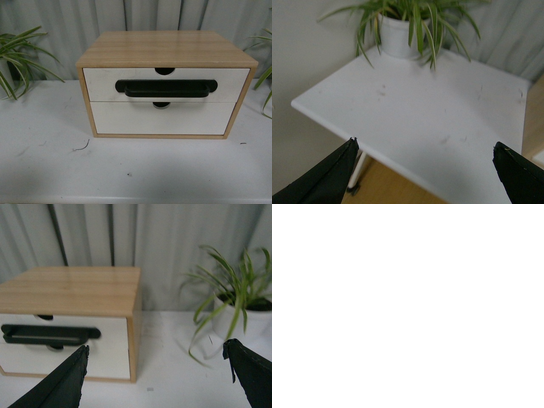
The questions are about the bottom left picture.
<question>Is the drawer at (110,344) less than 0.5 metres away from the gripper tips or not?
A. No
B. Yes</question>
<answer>B. Yes</answer>
